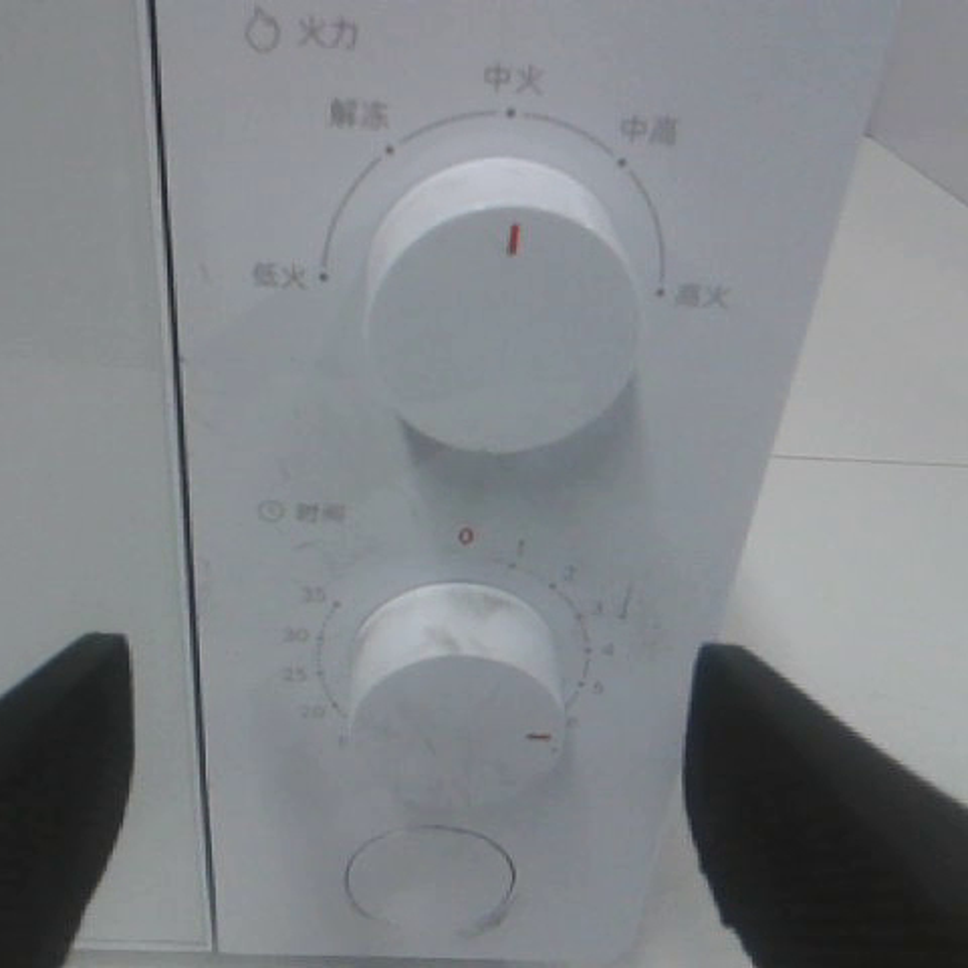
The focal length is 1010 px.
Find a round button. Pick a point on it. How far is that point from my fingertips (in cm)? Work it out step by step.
Where the fingertips would meet: at (422, 709), depth ≈ 12.0 cm
Round button: at (432, 884), depth ≈ 21.2 cm
Forward = object depth − fingertip depth = 21.2 − 12.0 = 9.2 cm
Right of the fingertips ≈ 0.2 cm
Down from the fingertips ≈ 6.0 cm
Straight-line distance = √(forward² + right² + down²) = √(9.2² + 0.2² + 6.0²) = 11.0 cm
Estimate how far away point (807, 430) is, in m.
0.48
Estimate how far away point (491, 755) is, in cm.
17.1
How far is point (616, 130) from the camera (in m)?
0.14
